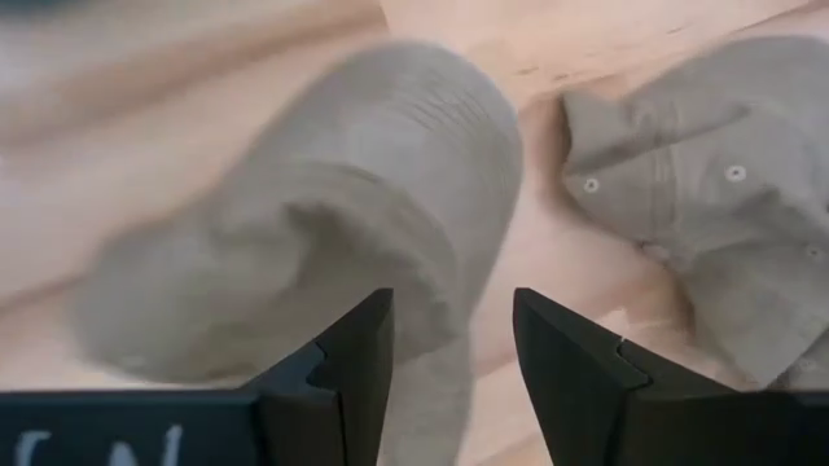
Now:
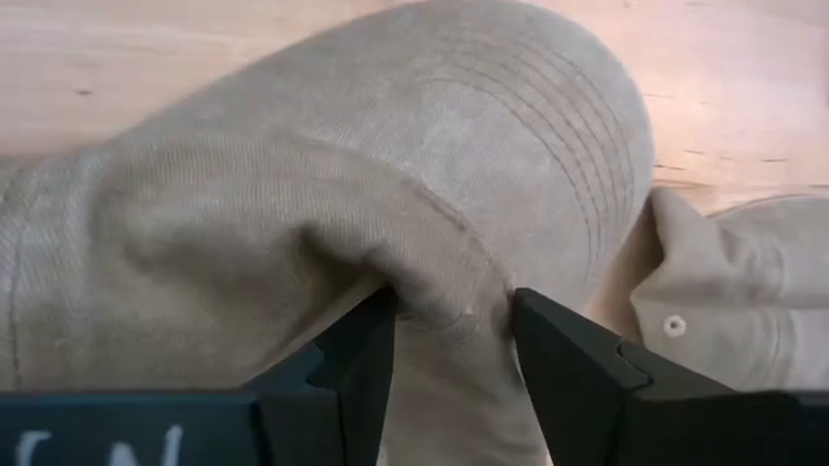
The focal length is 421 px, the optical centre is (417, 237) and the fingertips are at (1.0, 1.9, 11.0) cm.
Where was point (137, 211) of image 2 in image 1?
[226, 222]
